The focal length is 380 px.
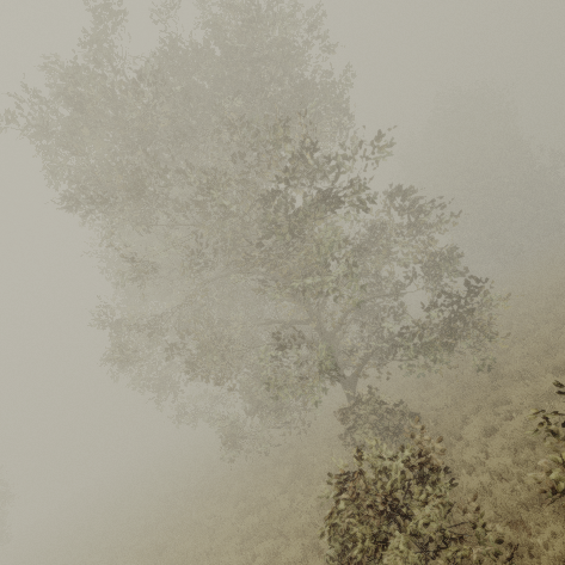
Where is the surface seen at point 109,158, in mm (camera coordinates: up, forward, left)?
(3936, 12529, 5613)

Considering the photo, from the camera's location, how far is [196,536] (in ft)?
44.5

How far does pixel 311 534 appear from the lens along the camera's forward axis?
1003 centimetres

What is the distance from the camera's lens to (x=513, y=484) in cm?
812

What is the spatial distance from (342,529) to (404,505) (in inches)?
52.3

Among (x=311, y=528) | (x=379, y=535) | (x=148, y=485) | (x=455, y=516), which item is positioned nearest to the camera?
(x=379, y=535)

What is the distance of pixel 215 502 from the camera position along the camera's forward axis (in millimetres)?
17168

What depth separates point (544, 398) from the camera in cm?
1067

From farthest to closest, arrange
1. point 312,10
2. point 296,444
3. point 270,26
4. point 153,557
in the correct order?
point 296,444
point 312,10
point 153,557
point 270,26

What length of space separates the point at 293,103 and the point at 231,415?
1449 cm

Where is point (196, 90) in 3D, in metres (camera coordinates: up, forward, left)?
(6.63, 13.95, 3.05)

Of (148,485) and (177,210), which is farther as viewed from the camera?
(148,485)

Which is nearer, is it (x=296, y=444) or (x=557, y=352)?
(x=557, y=352)

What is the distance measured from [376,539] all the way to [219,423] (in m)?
14.2

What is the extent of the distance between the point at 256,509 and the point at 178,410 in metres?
11.4

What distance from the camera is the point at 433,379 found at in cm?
1678

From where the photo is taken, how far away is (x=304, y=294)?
36.2ft

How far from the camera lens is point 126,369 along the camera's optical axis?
20967 mm
